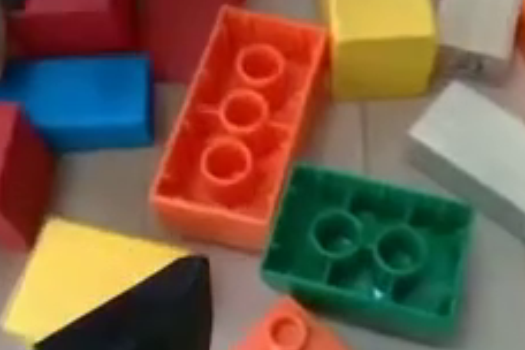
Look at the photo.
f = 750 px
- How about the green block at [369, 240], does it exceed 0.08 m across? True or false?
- False.
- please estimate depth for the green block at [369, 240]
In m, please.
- ~0.191 m.
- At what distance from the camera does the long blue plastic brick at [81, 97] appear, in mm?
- ~210 mm.
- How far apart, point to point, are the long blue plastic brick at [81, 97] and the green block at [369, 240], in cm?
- ~9.1 cm.
